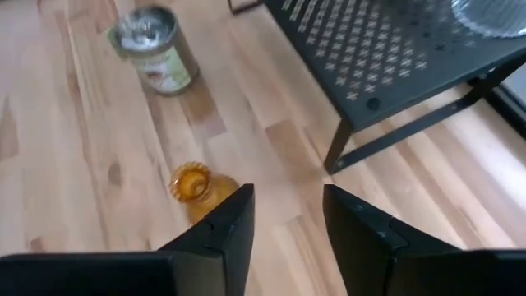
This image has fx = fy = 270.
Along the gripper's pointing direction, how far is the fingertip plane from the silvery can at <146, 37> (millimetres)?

237 millimetres forward.

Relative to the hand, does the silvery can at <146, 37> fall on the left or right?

Hmm, left.

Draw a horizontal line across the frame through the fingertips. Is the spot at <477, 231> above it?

No.

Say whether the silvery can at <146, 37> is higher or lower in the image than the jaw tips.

The silvery can at <146, 37> is higher in the image.

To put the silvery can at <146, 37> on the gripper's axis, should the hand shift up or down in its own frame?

Move up.

